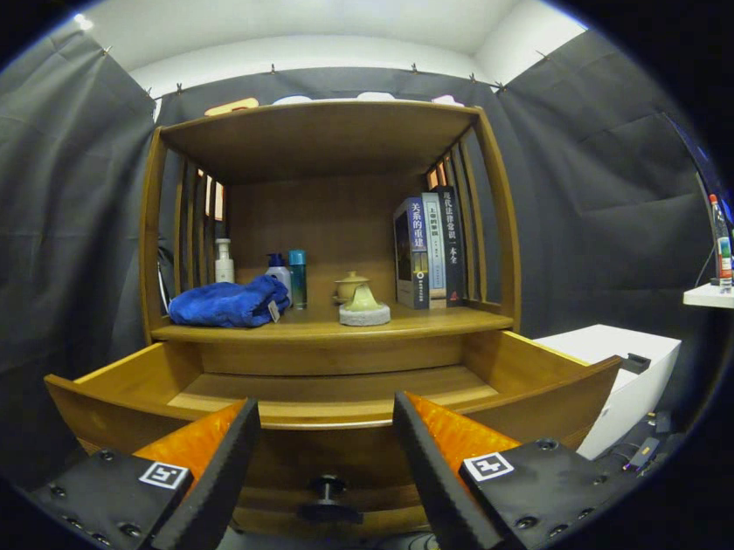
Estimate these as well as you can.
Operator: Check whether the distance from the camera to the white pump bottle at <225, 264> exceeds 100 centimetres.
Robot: No
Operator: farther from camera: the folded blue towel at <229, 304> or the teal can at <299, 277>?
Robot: teal can
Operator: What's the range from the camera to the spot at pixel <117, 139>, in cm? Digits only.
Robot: 75.8
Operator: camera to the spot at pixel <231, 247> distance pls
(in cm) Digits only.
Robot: 71.3
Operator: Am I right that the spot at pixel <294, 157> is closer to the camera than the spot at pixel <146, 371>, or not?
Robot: No
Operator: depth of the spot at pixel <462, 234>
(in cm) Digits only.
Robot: 56.6
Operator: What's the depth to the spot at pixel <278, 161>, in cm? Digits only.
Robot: 58.6
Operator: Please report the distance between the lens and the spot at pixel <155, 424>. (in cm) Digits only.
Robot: 13.2
